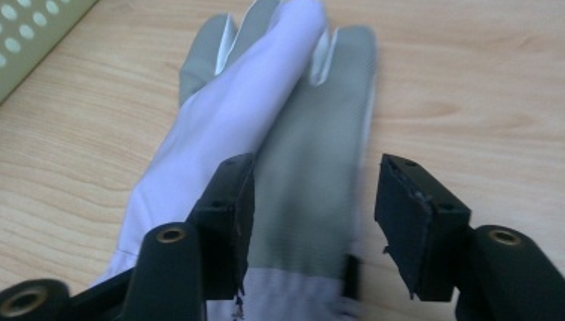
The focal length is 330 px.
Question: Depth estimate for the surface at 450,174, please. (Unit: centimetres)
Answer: That's 15.7 cm.

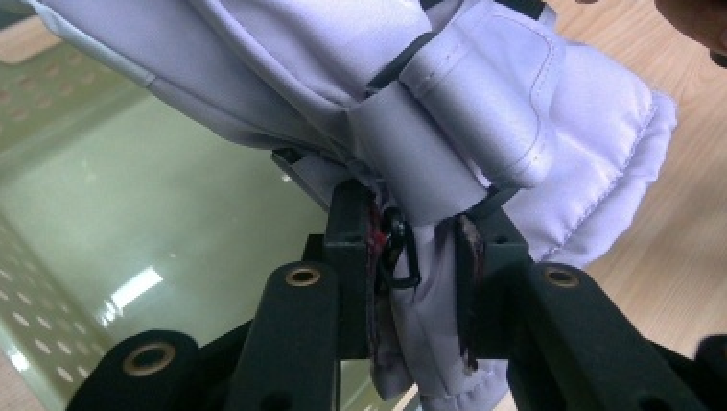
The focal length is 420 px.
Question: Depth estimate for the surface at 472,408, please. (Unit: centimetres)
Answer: That's 9.8 cm.

